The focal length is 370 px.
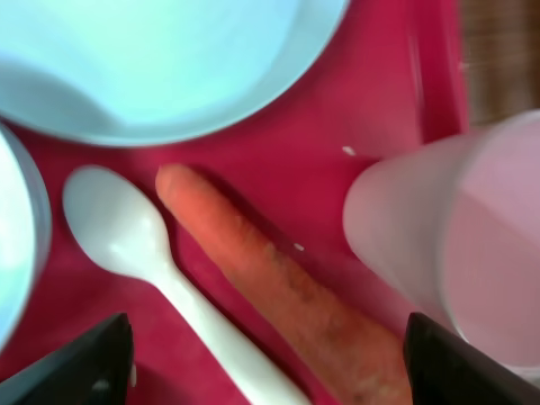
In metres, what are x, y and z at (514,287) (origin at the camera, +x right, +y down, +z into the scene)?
(0.087, 0.030, 0.128)

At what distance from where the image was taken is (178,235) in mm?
166

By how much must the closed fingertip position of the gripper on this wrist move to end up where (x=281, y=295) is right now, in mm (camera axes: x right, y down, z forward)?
(5, 5, 58)

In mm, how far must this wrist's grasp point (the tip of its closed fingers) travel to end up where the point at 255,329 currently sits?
86

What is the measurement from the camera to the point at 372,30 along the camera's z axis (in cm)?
17.9

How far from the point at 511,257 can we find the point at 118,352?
0.437 ft

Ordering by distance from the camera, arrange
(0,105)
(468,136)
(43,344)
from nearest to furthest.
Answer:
(468,136), (0,105), (43,344)

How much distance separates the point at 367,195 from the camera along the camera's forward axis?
0.151 m

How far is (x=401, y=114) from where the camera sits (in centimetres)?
18.6

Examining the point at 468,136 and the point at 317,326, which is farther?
the point at 317,326

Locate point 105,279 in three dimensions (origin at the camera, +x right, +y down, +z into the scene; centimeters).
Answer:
(-7.3, 3.4, 16.2)

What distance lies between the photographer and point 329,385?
162mm

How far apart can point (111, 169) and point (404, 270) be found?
125 mm

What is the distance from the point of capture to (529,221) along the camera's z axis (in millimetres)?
127

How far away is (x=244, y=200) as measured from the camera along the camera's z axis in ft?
0.564

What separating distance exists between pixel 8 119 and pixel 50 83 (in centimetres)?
2.2

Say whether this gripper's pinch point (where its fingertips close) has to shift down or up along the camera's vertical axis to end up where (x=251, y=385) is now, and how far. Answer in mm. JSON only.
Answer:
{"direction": "down", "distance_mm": 53}

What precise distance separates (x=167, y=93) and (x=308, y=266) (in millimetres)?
104

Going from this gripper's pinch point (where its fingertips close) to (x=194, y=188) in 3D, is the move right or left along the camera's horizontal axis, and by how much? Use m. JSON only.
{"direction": "left", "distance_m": 0.032}

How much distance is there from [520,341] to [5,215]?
0.195 m

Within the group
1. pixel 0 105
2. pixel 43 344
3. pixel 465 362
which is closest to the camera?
pixel 465 362

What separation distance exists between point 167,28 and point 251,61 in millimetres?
39

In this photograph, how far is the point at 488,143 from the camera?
9.9 centimetres

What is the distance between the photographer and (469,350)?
0.071 m

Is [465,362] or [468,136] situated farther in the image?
[468,136]

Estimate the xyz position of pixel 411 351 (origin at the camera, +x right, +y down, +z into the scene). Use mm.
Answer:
(36, 38, 92)

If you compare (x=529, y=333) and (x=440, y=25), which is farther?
(x=440, y=25)
